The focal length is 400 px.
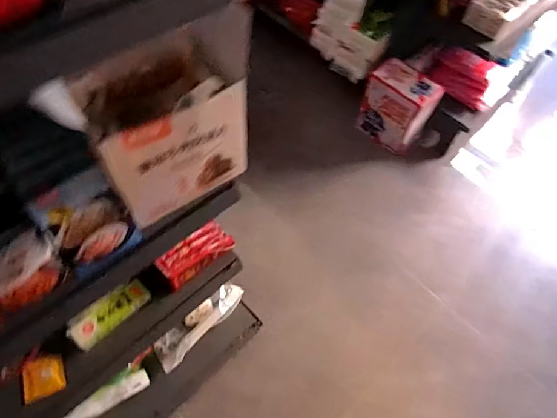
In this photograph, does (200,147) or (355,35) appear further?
(355,35)

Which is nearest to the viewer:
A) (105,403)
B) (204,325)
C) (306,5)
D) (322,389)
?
(105,403)

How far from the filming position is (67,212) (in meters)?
0.448

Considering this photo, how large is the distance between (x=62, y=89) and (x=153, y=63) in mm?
139

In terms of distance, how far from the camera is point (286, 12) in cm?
154.2

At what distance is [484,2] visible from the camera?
3.971ft

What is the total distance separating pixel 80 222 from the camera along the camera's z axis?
46.3cm

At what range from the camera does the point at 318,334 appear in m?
1.422

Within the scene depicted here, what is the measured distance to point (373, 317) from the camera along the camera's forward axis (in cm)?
140.0

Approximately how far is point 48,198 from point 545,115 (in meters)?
2.780

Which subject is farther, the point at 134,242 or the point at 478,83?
the point at 478,83

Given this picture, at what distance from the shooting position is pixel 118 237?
1.601 ft

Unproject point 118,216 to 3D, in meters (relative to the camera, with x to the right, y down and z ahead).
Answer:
(-0.193, 0.009, 0.485)

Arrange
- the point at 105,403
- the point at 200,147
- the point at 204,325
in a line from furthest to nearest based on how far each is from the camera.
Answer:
the point at 204,325
the point at 105,403
the point at 200,147

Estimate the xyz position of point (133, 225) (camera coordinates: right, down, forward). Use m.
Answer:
(-0.180, 0.020, 0.502)

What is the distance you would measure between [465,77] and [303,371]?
113.5 centimetres

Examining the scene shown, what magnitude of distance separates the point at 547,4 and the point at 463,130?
0.450 meters

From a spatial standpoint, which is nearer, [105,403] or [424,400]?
[105,403]

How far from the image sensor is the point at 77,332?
700 mm

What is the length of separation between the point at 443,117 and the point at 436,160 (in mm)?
161

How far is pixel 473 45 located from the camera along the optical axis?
1.298 metres

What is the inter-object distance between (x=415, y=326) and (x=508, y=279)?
339 mm

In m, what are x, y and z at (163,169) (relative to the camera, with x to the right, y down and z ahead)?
(-0.135, -0.047, 0.474)
